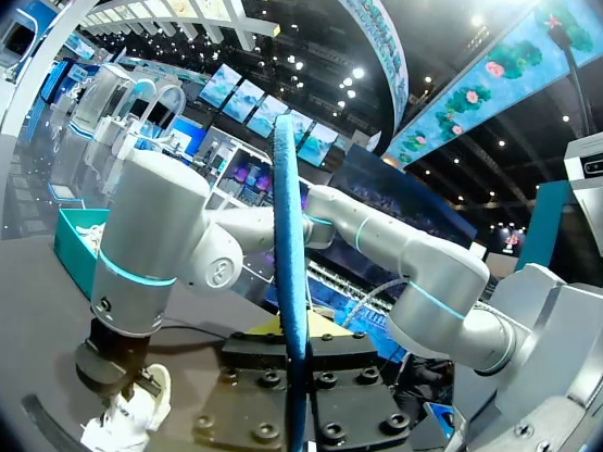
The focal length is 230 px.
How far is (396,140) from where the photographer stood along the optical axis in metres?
5.333

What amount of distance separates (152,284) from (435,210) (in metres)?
2.706

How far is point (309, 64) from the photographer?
5.055 metres

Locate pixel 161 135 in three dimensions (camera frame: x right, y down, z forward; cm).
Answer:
(-373.0, -240.1, 493.7)

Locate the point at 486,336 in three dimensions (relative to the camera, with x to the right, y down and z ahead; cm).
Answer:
(31.3, 18.9, 26.3)

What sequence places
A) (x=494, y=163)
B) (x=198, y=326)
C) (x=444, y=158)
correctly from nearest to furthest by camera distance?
1. (x=198, y=326)
2. (x=494, y=163)
3. (x=444, y=158)

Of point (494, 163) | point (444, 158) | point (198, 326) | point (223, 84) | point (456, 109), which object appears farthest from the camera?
point (223, 84)

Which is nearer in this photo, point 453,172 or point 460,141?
point 460,141

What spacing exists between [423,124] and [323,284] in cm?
420.5

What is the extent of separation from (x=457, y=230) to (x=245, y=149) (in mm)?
6175

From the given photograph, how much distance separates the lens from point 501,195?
479.7cm

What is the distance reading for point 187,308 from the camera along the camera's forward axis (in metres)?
0.683

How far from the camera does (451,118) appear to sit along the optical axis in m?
3.506

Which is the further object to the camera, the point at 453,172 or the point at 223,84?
the point at 223,84

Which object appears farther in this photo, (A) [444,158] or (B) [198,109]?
(B) [198,109]

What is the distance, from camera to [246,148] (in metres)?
6.664

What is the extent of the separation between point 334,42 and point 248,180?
14.862 ft

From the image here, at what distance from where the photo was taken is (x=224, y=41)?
4989 mm

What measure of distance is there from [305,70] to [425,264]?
21.896ft

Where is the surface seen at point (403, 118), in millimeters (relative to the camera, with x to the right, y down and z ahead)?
(2541, -2704, 4926)

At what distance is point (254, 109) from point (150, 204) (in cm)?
775.3

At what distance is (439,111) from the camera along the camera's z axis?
3.547 meters

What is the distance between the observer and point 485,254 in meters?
5.497
